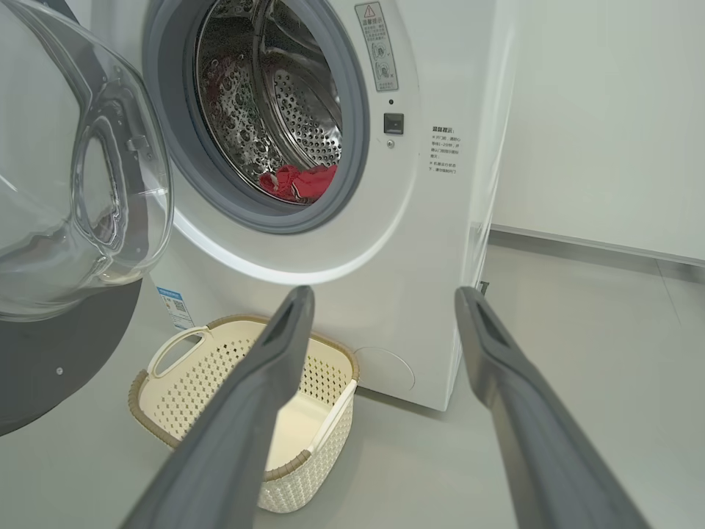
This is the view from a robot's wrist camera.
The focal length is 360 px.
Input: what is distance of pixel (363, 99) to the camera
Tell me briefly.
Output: 412 millimeters, roughly.
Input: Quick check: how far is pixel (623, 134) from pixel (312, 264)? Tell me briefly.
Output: About 808 millimeters, straight-line.
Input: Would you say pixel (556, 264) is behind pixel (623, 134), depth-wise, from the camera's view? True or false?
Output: True
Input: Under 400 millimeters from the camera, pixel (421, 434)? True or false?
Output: False
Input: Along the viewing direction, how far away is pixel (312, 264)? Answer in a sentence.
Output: Its depth is about 551 millimeters.
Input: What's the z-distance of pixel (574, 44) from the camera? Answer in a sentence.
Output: Pixel (574, 44) sits about 796 millimeters away.
